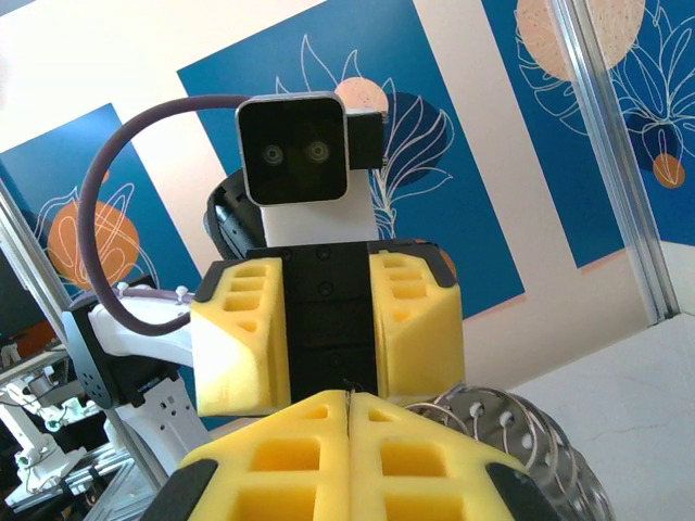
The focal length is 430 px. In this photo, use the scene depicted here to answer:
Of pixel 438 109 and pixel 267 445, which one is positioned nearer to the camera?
pixel 267 445

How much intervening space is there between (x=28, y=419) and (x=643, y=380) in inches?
58.11

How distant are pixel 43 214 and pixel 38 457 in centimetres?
82.9

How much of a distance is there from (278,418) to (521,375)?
0.861m

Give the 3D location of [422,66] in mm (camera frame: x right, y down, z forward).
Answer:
(134, -335, 734)

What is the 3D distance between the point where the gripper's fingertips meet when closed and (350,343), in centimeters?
8.4

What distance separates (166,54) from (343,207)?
0.682 metres

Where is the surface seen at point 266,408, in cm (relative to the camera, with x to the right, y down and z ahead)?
(-2.0, 3.7, 10.6)

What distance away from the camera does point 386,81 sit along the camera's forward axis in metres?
0.735

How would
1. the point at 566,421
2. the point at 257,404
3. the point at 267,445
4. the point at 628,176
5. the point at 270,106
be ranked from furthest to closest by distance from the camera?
1. the point at 628,176
2. the point at 566,421
3. the point at 270,106
4. the point at 257,404
5. the point at 267,445

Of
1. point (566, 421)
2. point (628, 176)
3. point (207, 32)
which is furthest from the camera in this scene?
point (628, 176)

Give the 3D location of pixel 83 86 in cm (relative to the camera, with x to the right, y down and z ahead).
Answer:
(-44.1, -29.3, 71.1)

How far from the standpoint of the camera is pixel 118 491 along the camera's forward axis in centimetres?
101.6

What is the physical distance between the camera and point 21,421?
1171 mm

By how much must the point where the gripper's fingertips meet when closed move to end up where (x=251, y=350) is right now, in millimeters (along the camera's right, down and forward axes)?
(-24, -12, 9)

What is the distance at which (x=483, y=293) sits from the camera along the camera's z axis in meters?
0.805

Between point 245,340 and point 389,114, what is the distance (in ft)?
2.302

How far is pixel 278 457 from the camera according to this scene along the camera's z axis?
7.2 centimetres

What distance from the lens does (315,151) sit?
17.2 centimetres

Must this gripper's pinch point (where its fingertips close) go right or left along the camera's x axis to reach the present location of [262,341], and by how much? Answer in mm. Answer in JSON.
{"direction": "left", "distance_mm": 22}

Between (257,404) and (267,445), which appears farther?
(257,404)

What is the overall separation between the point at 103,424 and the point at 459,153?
1.241 metres

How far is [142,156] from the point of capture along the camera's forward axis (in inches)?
28.92

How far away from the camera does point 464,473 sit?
6.1cm

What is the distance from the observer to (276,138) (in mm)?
168

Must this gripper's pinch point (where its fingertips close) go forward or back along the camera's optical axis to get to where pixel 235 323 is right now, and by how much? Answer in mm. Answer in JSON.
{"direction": "forward", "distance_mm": 20}

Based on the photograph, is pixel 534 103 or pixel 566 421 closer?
pixel 566 421
